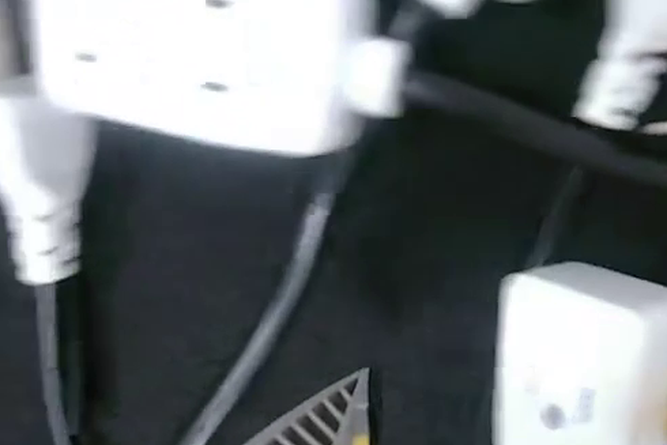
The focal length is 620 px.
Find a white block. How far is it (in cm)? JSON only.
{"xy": [595, 398], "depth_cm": 11.0}
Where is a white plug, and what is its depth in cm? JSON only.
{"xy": [42, 180], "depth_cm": 11.3}
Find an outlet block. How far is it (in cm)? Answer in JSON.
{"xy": [192, 57], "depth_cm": 9.9}
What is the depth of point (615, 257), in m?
0.125
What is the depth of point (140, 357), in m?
0.139
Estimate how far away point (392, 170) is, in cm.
12.0
